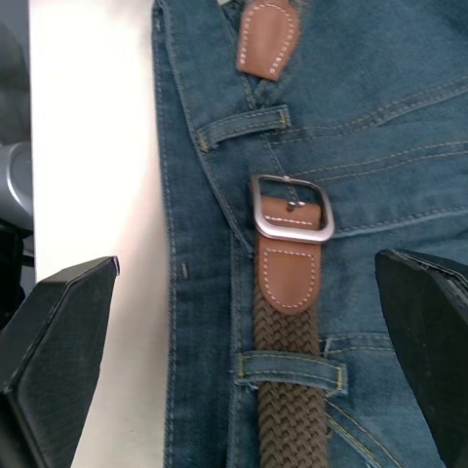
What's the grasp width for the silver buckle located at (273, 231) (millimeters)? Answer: 42 mm
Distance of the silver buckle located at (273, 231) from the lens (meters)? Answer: 0.183 m
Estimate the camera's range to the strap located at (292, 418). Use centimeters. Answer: 16.2 cm
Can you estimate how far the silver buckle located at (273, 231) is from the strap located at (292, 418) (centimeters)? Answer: 8.3 cm
